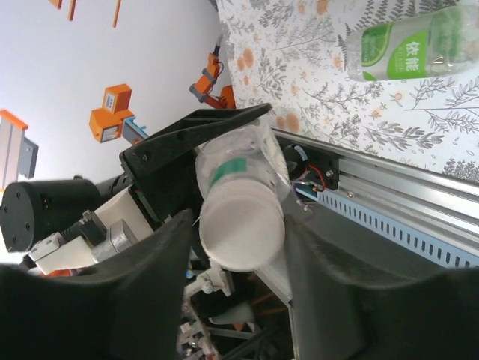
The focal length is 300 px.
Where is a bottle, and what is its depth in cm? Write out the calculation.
Position in the image: (435, 44)
Edges: (409, 19), (420, 77)
Span in the image = √((420 - 409)² + (77 - 19)²) = 59 px
Physical span ≈ 5.6 cm
Depth = focal length × physical span / span in the image = 300 × 5.6 / 59 = 28.5 cm
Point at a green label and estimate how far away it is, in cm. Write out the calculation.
Position in the image: (236, 165)
Edges: (212, 176), (246, 162)
Span in the image = √((246 - 212)² + (176 - 162)²) = 37 px
Physical span ≈ 2.2 cm
Depth = focal length × physical span / span in the image = 300 × 2.2 / 37 = 17.8 cm
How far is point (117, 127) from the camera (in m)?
0.702
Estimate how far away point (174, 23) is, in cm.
69.9
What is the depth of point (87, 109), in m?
0.659
